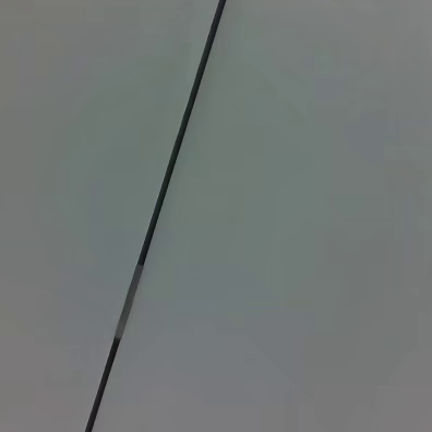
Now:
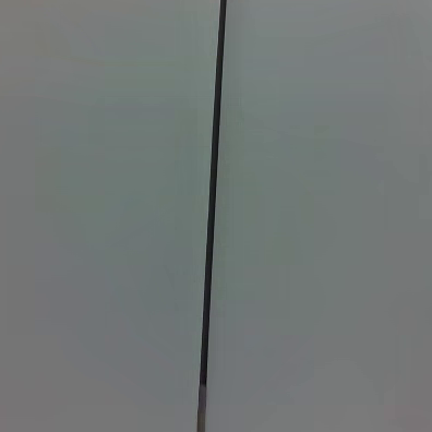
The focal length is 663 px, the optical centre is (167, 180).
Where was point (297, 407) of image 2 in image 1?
[224, 300]
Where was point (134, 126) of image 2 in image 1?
[135, 1]
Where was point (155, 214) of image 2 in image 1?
[136, 92]
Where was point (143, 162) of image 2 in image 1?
[136, 38]
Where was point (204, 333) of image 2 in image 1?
[155, 215]
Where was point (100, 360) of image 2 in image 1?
[52, 217]
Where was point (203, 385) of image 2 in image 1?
[143, 262]
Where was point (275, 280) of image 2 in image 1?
[234, 182]
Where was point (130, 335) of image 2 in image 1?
[85, 200]
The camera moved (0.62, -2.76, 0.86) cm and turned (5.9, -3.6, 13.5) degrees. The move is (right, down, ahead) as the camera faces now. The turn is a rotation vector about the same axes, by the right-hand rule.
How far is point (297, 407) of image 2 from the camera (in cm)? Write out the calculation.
Same point in image 1: (224, 300)
Lens distortion: small
Corrected for the turn = (224, 300) rotated by (-5.9, 3.6, -13.5) degrees = (303, 351)
Parallax in y = 351 - 407 = -56 px
Pixels from centre = 351 - 180 = 171 px
Depth = (focal length * move down - pixels from centre * move ahead) / parallax = (663 * (-2.76) - 171 * 0.86) / (-56) = (-1829.88 - 147.06) / (-56) = -1976.94 / (-56) = 35.3 cm
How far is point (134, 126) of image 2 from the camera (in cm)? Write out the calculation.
Same point in image 1: (135, 1)
Lens distortion: small
Corrected for the turn = (135, 1) rotated by (-5.9, 3.6, -13.5) degrees = (145, 80)
Parallax in y = 80 - 126 = -46 px
Pixels from centre = 80 - 180 = -100 px
Depth = (focal length * move down - pixels from centre * move ahead) / parallax = (663 * (-2.76) - (-100) * 0.86) / (-46) = (-1829.88 - (-86)) / (-46) = -1743.88 / (-46) = 37.9 cm
